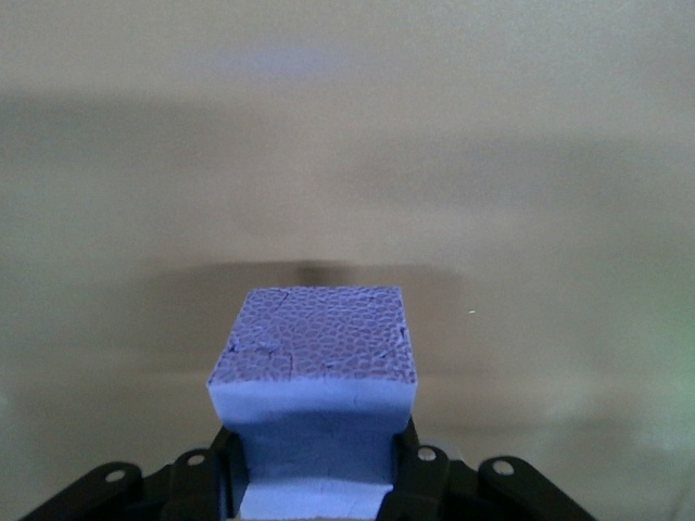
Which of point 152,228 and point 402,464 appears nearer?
point 402,464

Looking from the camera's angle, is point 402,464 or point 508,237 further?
point 508,237

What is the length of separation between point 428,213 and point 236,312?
0.119 meters

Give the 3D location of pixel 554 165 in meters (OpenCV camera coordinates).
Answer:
(0.101, -0.048, 0.206)

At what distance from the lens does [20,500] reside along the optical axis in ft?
1.025

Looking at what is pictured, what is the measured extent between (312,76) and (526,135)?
0.339 feet

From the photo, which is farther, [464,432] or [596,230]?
[464,432]

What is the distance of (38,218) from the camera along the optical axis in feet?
0.645

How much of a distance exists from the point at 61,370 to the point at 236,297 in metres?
0.122

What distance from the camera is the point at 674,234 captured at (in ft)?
0.760

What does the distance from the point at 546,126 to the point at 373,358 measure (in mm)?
144

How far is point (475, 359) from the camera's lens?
269 mm

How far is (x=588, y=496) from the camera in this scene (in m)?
0.359

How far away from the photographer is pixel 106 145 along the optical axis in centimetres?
18.3

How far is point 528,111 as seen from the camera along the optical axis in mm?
193

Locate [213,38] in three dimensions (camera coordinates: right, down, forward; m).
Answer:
(-0.055, -0.091, 0.169)

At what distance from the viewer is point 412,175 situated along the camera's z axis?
0.670ft

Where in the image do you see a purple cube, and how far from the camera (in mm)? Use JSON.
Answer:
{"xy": [316, 348], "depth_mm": 136}
